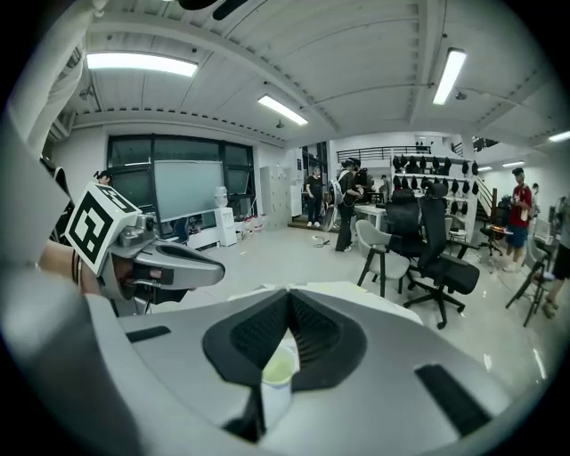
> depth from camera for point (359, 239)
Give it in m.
1.102 m
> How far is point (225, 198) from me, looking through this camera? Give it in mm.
2718 mm
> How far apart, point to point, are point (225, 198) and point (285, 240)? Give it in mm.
1624 mm
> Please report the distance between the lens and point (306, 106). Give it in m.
1.984 m
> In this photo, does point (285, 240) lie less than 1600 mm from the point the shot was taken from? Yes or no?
no
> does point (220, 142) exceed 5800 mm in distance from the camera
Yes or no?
no
